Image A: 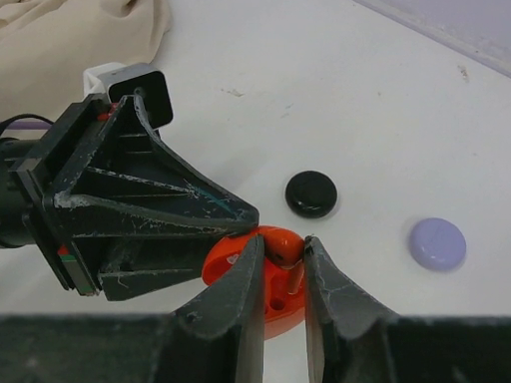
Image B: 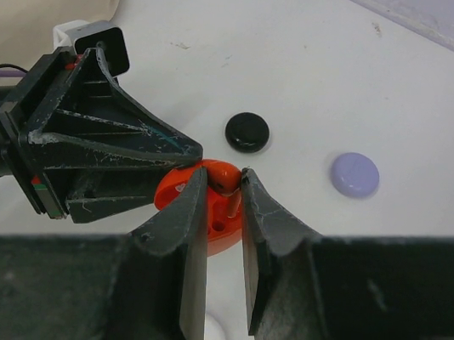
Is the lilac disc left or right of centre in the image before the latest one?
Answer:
right
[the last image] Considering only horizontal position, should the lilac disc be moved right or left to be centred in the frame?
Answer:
left
